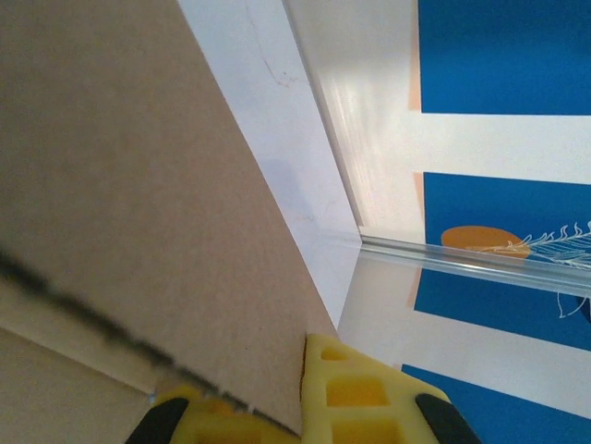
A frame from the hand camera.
**Question:** Can you tell how far pixel <538, 352> is from the camera?
**Answer:** Its depth is about 25.8 in.

**Question:** the camera and pixel <299, 386> less than 5.9 in apart?
**Answer:** Yes.

**Question:** Give me the range from the camera to pixel <566, 139>.
**Answer:** It's about 17.4 in away.

**Question:** What distance separates pixel <462, 102> from the camera?
**Answer:** I'd say 17.5 in.

**Question:** Find the depth of pixel <546, 67>.
**Answer:** About 14.8 in.

**Question:** what is distance between pixel <299, 386> and pixel <546, 67>
**Answer:** Looks like 17.6 in.

**Question:** From where this photo was taken, how far away is pixel <274, 132>?
**Answer:** Maybe 15.5 in.

